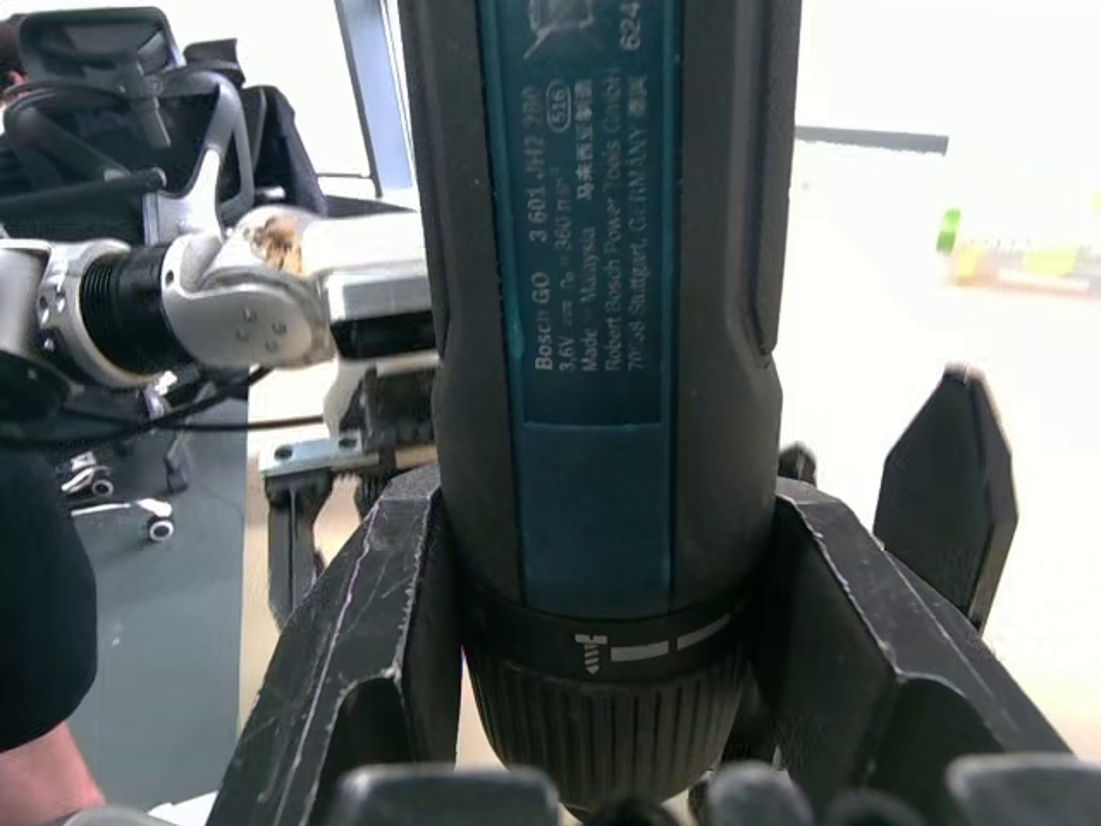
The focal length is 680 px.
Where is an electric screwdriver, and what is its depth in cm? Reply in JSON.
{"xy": [602, 141], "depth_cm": 5.7}
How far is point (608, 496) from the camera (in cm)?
6.5
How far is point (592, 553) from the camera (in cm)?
6.7
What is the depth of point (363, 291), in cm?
17.8
